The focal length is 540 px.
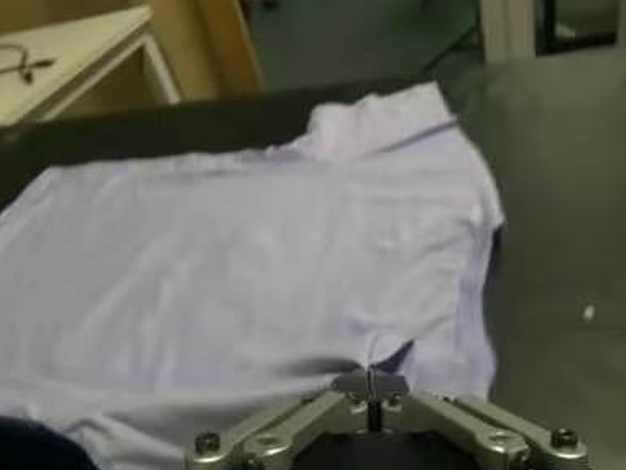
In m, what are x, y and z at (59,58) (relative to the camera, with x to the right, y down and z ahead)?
(-0.525, -0.366, 1.163)

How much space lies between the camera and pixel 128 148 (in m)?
0.695

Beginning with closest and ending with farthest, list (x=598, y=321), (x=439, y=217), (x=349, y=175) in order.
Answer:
(x=598, y=321)
(x=439, y=217)
(x=349, y=175)

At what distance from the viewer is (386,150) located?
530 mm

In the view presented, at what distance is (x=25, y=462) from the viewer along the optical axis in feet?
1.168

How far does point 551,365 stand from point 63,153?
2.188ft

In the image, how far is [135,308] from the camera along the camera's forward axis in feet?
1.431

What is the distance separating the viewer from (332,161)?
1.759 feet

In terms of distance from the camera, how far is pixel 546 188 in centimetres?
42.5

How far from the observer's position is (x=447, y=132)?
0.526 metres

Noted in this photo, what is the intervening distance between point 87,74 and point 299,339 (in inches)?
38.70

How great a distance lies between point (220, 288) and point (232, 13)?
2078 millimetres

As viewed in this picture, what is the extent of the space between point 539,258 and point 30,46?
1.311 meters

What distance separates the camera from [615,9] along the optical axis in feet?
8.162

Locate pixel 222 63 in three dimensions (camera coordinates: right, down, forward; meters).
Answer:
(-0.415, -0.795, 2.566)

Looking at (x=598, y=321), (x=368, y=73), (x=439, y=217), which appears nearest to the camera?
(x=598, y=321)

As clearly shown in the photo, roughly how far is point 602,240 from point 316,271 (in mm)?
207

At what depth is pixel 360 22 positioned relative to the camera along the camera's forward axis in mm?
3250

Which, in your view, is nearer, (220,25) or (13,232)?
(13,232)

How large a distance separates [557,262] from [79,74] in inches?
41.08

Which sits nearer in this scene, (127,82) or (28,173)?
(28,173)

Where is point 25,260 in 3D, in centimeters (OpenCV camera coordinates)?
(-28.0, 2.5, 54.2)

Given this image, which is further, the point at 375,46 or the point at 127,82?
the point at 375,46
